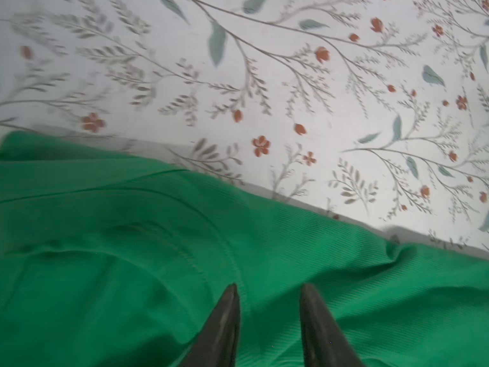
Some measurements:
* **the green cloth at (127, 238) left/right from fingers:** 4 inches to the left
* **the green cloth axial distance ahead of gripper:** 2 inches
